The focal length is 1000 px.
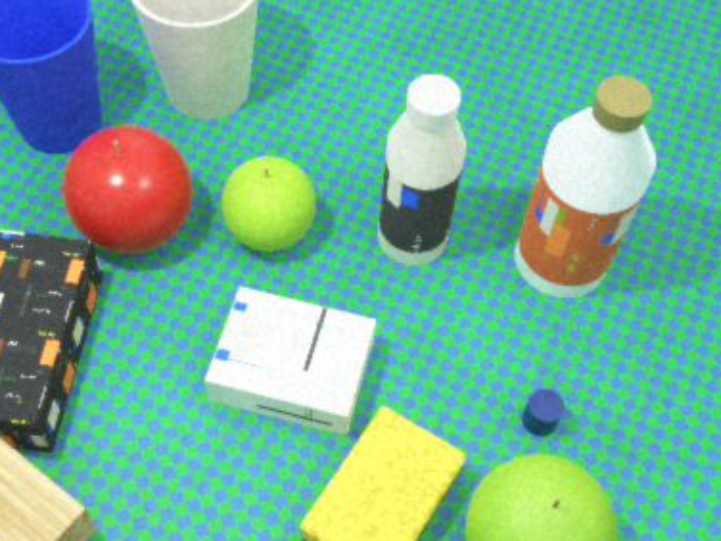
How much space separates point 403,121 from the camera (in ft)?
1.95

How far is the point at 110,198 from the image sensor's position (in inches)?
24.38

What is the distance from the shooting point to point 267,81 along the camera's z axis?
76.7cm

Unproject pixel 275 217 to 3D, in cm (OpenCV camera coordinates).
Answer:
(-5.5, -3.4, 64.2)

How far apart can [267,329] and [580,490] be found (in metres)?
0.21

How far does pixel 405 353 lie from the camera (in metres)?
0.65

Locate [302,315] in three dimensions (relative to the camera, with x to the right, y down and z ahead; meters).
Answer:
(-0.037, 0.028, 0.624)

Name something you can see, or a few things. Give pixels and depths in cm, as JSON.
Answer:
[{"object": "bottle", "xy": [587, 190], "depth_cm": 58.0}, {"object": "block", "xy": [18, 509], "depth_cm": 54.4}]

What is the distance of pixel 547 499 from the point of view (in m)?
0.52

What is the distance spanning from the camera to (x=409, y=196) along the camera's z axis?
0.62m

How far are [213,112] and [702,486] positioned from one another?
0.42 m

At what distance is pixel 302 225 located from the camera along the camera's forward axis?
25.79 inches

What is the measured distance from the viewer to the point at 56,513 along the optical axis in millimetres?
544
